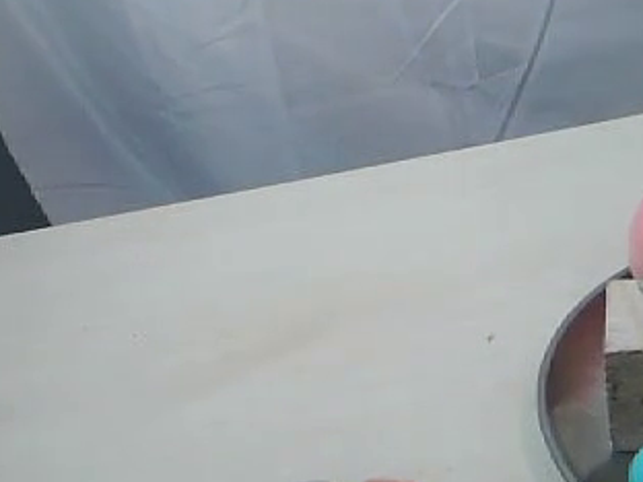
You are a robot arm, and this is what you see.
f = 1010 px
Of the spot at (x=458, y=289) and the spot at (x=602, y=108), which is a longer way from the camera?
That's the spot at (x=602, y=108).
Can you tell if the spot at (x=613, y=21) is closer to the camera than the spot at (x=359, y=466)?
no
Tell me if the spot at (x=157, y=237) is beyond 0.41 metres from the camera.
yes
distance camera the spot at (x=44, y=347)
Report lengths in meters.
That's 0.564 metres.
